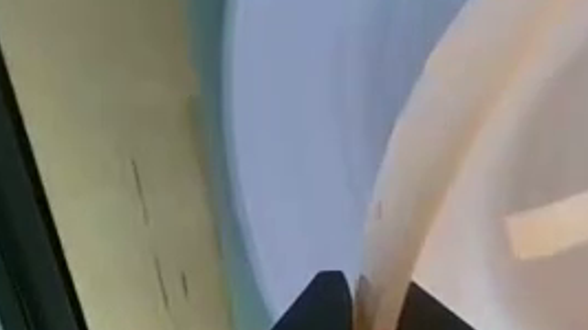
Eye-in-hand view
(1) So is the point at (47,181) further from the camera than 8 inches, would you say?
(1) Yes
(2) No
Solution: 2
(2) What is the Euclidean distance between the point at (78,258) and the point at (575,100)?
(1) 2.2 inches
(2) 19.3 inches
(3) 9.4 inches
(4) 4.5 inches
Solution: 4
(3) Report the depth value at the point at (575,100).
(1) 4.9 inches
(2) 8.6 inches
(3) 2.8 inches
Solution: 1
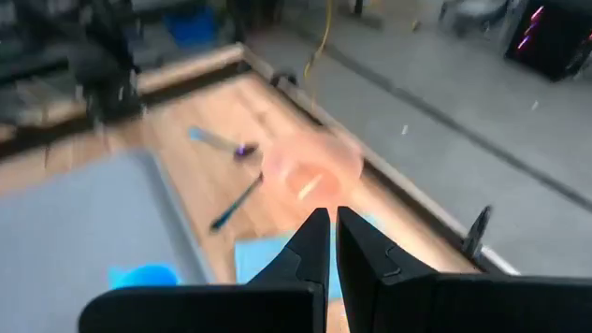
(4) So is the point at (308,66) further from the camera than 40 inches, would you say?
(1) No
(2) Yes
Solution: 2
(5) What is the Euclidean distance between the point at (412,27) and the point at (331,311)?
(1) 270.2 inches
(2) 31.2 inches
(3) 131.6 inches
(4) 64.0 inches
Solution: 3
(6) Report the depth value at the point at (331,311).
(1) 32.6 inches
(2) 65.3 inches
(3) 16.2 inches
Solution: 3
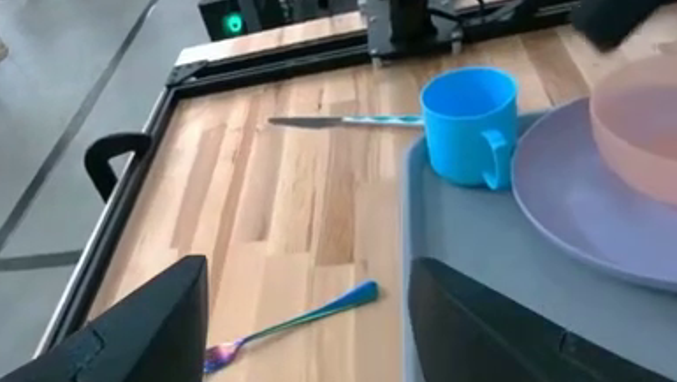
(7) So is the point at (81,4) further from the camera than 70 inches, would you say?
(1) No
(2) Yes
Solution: 2
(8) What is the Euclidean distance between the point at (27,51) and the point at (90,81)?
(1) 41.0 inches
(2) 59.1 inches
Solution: 1
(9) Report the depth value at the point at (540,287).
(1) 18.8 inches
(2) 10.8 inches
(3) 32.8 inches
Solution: 1
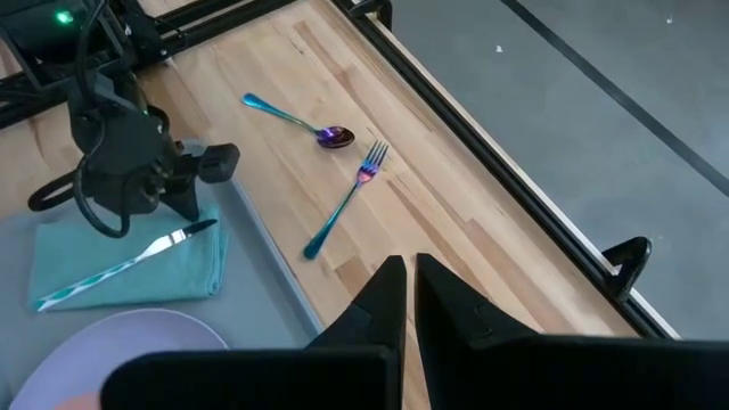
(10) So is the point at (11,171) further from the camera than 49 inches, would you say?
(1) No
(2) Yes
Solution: 1
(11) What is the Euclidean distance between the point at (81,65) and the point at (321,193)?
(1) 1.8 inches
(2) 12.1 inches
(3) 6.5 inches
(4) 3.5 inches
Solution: 2
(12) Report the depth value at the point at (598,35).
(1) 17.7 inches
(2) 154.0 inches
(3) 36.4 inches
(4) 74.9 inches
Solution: 4
